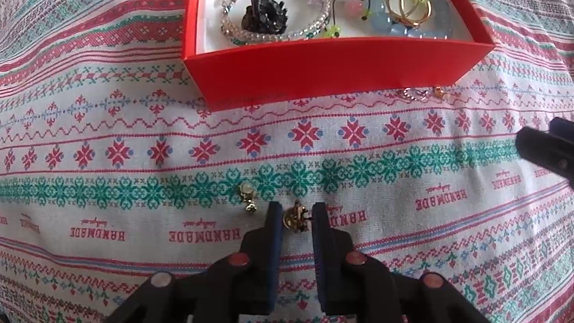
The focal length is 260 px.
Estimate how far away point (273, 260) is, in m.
0.08
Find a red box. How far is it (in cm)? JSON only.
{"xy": [332, 67], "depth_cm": 12.7}
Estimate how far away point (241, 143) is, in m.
0.14
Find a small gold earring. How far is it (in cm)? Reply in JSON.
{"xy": [293, 217], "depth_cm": 13.2}
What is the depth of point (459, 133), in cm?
15.1
